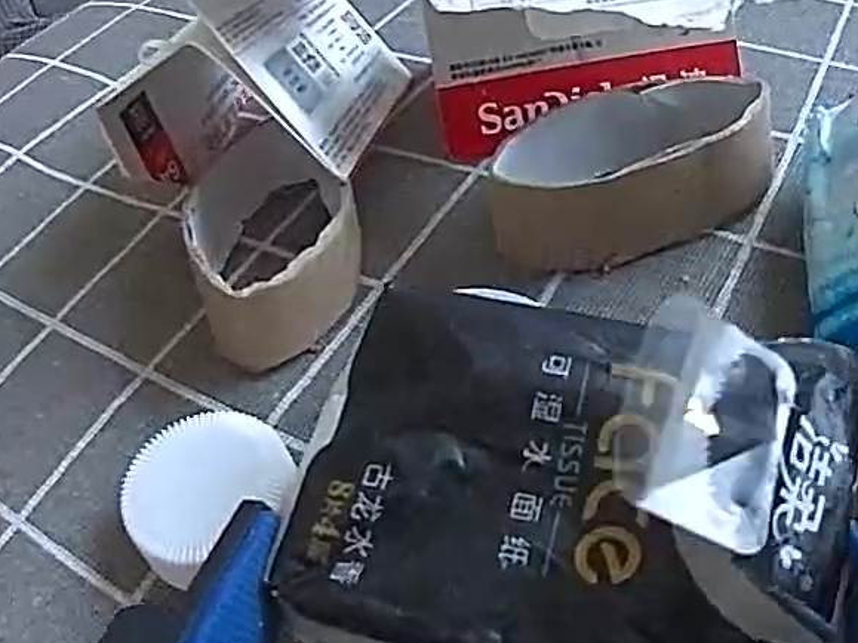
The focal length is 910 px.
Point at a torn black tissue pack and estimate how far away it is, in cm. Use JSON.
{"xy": [565, 516], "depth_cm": 10.7}
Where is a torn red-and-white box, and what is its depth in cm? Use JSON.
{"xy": [580, 71], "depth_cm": 21.1}
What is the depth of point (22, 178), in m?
0.218
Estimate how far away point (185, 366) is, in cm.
16.9
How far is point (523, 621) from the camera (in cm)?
10.0
